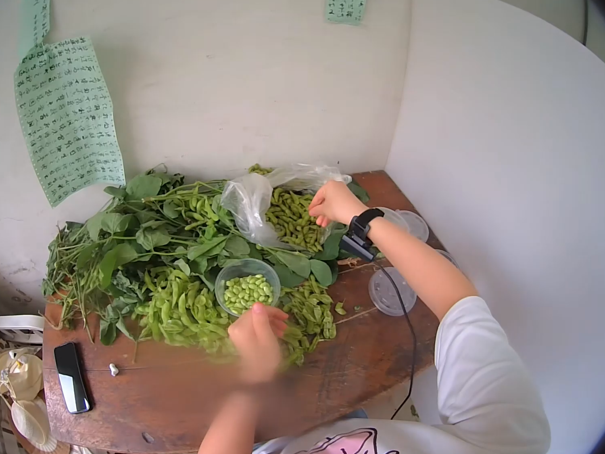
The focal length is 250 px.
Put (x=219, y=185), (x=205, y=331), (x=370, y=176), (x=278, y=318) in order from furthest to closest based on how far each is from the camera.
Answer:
(x=370, y=176) > (x=219, y=185) > (x=205, y=331) > (x=278, y=318)

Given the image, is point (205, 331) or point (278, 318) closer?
point (278, 318)

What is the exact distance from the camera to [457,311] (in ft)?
0.936

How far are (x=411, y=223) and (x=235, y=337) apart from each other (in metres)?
0.568

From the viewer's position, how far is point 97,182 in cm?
45.2

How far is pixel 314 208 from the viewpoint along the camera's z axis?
0.508 meters

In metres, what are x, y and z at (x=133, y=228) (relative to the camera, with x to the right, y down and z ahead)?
(-0.351, 0.004, 0.428)

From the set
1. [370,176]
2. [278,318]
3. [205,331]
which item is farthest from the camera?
[370,176]

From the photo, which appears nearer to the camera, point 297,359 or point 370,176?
point 297,359

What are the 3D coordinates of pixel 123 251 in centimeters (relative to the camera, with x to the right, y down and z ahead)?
(-32.8, 4.7, 36.8)

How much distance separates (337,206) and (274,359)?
271 mm

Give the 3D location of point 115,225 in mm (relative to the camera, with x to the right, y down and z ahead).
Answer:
(-342, -2, 360)

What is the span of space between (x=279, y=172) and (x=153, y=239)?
0.315 metres

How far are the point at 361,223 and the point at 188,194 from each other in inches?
14.34

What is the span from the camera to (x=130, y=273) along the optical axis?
427mm

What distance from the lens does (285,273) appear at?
528 mm

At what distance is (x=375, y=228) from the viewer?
388mm

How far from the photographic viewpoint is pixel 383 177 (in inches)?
31.51

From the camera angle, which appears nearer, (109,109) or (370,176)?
(109,109)

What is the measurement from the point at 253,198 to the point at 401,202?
479 mm

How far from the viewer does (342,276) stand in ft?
1.737

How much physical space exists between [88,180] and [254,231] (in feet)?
1.511

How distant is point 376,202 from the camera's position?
2.341 feet
